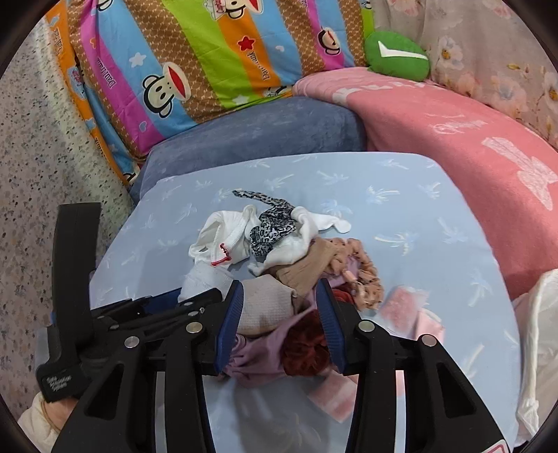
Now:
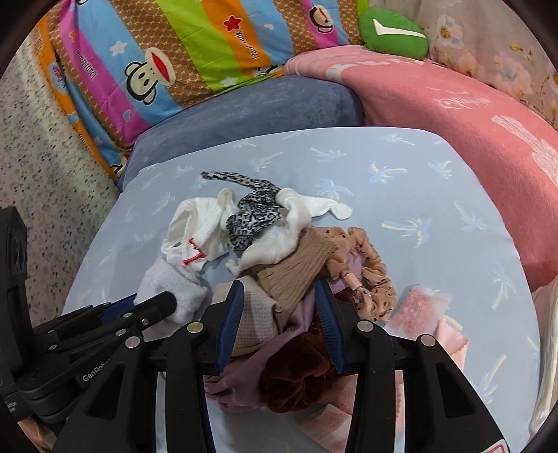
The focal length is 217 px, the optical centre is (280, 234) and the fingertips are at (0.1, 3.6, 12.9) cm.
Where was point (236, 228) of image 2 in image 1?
[259, 237]
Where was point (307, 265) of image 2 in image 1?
[315, 265]
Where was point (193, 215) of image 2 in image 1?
[221, 225]
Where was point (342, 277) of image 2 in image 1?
[342, 273]
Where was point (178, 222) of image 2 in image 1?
[208, 230]
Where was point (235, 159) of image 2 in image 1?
[251, 178]
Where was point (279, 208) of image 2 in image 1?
[294, 222]
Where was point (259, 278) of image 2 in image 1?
[278, 275]
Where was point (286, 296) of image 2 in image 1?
[301, 286]
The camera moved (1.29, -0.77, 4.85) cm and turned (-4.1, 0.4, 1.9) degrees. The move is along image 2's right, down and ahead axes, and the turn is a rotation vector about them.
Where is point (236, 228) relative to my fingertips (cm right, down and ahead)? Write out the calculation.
In image 1: (259, 237)
Lens distortion: small
Corrected for the turn = (259, 237) rotated by (4.1, -0.4, -1.9) degrees = (257, 222)
Parallax in x = 257 - 236 = 21 px
Pixels from centre = 257 - 280 = -23 px
Depth = (focal length * move right - pixels from centre * move ahead) / parallax = (217 * 1.29 - (-23) * 4.85) / 21 = (279.93 - (-111.55)) / 21 = 391.48 / 21 = 18.6 cm
Right of the camera = (x - centre x) * depth / focal length = (236 - 280) * 18.6 / 217 = -3.8 cm
Down from the camera = (y - centre y) * depth / focal length = (228 - 234) * 18.6 / 217 = -0.5 cm
Offset = (right, down, depth) - fingertips = (-3.8, -0.5, 18.6) - (0.1, 3.6, 12.9) = (-3.9, -4.1, 5.7) cm
Between the fingers? no
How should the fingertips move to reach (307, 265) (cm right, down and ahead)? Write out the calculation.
In image 1: (315, 265)
Lens distortion: small
Corrected for the turn = (315, 265) rotated by (4.1, -0.4, -1.9) degrees = (314, 248)
Parallax in y = 248 - 265 = -17 px
Pixels from centre = 248 - 234 = 14 px
Depth = (focal length * move down - pixels from centre * move ahead) / parallax = (217 * (-0.77) - 14 * 4.85) / (-17) = (-167.09 - 67.9) / (-17) = -234.99 / (-17) = 13.8 cm
Right of the camera = (x - centre x) * depth / focal length = (307 - 280) * 13.8 / 217 = 1.7 cm
Down from the camera = (y - centre y) * depth / focal length = (265 - 234) * 13.8 / 217 = 2.0 cm
Offset = (right, down, depth) - fingertips = (1.7, 2.0, 13.8) - (0.1, 3.6, 12.9) = (1.6, -1.6, 0.9) cm
Between the fingers? maybe
